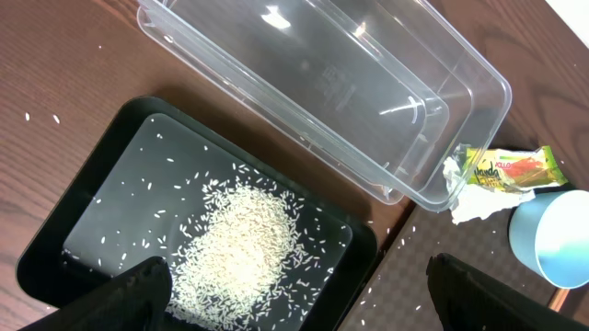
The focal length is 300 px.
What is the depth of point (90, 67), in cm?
26.8
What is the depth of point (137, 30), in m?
0.275
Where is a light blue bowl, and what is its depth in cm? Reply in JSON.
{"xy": [553, 233], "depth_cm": 39.6}
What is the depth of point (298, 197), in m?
0.318
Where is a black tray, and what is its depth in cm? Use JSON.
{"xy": [58, 277], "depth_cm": 26.2}
